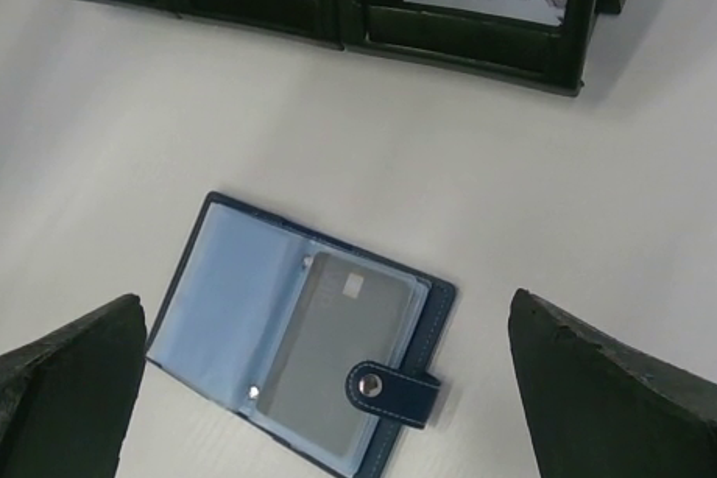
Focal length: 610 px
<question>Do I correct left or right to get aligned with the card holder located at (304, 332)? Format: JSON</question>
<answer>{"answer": "left"}</answer>
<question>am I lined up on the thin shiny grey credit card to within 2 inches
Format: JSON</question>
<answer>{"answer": false}</answer>
